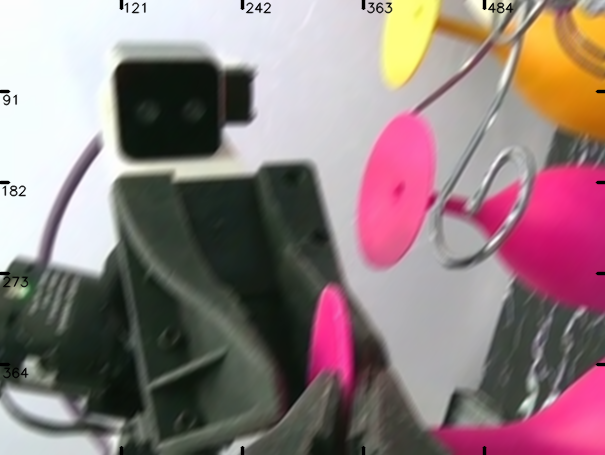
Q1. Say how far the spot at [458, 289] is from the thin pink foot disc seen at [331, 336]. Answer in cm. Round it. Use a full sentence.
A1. Going straight from the spot at [458, 289] to the thin pink foot disc seen at [331, 336] covers 72 cm.

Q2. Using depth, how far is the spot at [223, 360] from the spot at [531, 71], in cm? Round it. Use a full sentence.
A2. Measured in 3D, the distance from the spot at [223, 360] to the spot at [531, 71] is 26 cm.

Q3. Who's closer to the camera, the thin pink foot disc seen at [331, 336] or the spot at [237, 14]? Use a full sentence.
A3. Of the thin pink foot disc seen at [331, 336] and the spot at [237, 14], the shallower in depth is the thin pink foot disc seen at [331, 336].

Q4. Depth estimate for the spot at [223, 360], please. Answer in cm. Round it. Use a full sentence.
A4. The spot at [223, 360] is at a depth of 21 cm.

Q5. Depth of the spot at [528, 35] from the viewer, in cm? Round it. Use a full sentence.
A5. From the lens, the spot at [528, 35] is about 37 cm away.

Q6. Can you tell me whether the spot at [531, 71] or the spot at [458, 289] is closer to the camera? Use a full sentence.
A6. From the camera's viewpoint, the closer of the spot at [531, 71] and the spot at [458, 289] is the spot at [531, 71].

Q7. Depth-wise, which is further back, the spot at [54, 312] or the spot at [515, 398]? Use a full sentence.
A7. For the spot at [54, 312] versus the spot at [515, 398], the deeper object is the spot at [515, 398].

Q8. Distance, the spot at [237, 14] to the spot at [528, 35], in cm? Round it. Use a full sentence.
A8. As the crow flies, the spot at [237, 14] to the spot at [528, 35] is 47 cm.

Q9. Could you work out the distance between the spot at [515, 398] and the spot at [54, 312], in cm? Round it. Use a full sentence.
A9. From the spot at [515, 398] to the spot at [54, 312] it is 58 cm.

